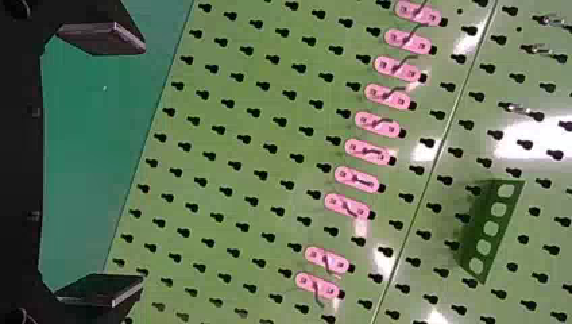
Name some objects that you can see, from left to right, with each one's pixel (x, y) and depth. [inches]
green pegboard: [267, 189], 19.5 in
pink plastic tag: [325, 289], 19.2 in
pink plastic tag: [332, 262], 19.1 in
pink plastic tag: [336, 203], 19.1 in
pink plastic tag: [358, 149], 18.7 in
pink plastic tag: [362, 181], 18.7 in
pink plastic tag: [366, 120], 18.7 in
pink plastic tag: [377, 93], 18.6 in
pink plastic tag: [385, 65], 18.6 in
pink plastic tag: [397, 38], 18.5 in
green perforated bracket: [491, 213], 16.8 in
metal peg hook: [518, 108], 17.9 in
metal peg hook: [541, 49], 17.6 in
metal peg hook: [551, 19], 17.5 in

